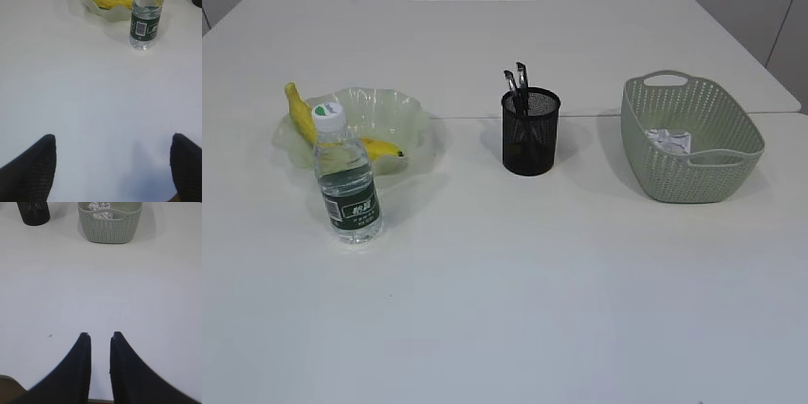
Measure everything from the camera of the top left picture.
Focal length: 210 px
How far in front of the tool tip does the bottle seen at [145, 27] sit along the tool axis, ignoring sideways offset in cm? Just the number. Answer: 34.8
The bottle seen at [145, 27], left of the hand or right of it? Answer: right
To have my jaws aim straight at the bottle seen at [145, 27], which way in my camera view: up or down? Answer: up
